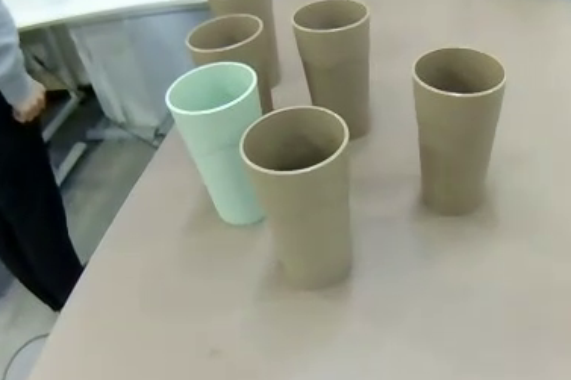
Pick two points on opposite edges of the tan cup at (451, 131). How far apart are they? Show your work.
Actual size ~ 7.2 cm
Opposite edges: (418, 131), (494, 131)
Size in pixels = 494 - 418 = 76 px
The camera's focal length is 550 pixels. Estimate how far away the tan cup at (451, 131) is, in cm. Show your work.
Distance = focal length * actual size / size in pixels = 550 * 7.2 / 76 = 52.1 cm
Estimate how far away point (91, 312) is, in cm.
55.2
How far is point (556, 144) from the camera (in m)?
0.63
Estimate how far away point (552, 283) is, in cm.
50.1
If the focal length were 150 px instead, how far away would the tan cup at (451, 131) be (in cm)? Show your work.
Distance = focal length * actual size / size in pixels = 150 * 7.2 / 76 = 14.2 cm
